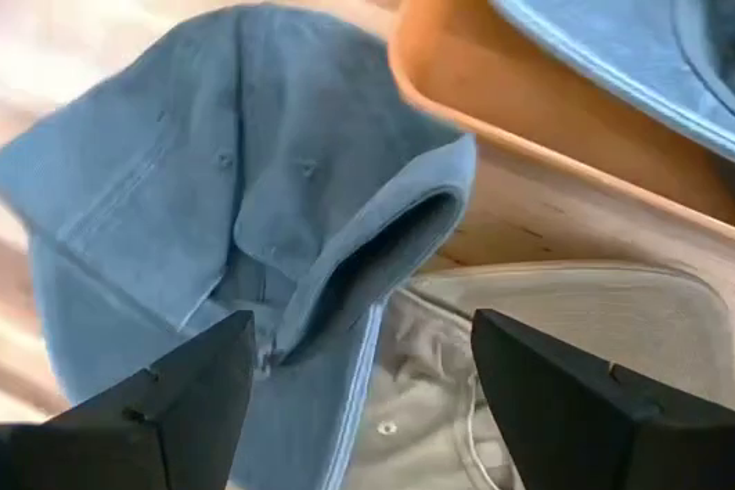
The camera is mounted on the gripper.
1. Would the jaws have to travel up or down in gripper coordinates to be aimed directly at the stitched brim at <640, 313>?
Down.
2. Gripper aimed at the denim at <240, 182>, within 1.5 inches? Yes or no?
No.
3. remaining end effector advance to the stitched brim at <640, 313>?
7.3 centimetres.
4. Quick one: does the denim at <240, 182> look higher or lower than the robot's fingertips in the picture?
Higher.
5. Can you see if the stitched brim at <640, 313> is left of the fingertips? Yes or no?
No.
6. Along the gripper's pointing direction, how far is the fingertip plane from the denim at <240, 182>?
10.5 centimetres.
